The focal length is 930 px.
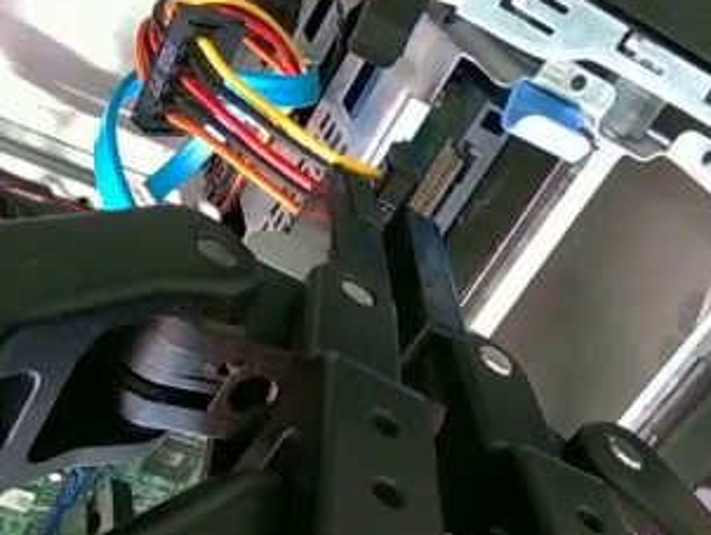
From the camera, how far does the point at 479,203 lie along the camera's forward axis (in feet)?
0.640

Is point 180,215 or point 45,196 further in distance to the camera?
point 45,196

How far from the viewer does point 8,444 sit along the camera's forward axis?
91 mm

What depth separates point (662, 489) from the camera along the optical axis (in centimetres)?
11.5

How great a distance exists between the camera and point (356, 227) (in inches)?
5.50

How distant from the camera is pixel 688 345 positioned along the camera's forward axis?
0.690 feet

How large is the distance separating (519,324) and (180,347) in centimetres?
21.0

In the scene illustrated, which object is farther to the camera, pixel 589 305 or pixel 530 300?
pixel 530 300

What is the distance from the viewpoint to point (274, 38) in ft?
0.711

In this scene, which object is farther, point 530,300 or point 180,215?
point 530,300

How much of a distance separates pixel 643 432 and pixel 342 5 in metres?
0.133

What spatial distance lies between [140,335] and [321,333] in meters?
0.021

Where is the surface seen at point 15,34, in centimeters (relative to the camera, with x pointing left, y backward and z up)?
(11.3, -30.5, 7.7)

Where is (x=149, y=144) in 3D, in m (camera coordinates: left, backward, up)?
(0.072, -0.323, 0.043)

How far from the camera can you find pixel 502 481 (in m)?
0.103

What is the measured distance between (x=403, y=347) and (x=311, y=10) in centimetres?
16.5

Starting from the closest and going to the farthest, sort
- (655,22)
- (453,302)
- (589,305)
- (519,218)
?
1. (453,302)
2. (655,22)
3. (519,218)
4. (589,305)

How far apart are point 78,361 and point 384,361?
0.035m

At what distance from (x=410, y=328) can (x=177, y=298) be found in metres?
0.041

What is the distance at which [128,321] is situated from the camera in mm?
98

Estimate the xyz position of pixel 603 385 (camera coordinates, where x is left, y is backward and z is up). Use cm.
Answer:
(-6.6, -25.2, -3.2)

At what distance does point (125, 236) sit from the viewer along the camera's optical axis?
104mm

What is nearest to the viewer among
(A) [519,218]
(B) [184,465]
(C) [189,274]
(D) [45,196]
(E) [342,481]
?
(E) [342,481]
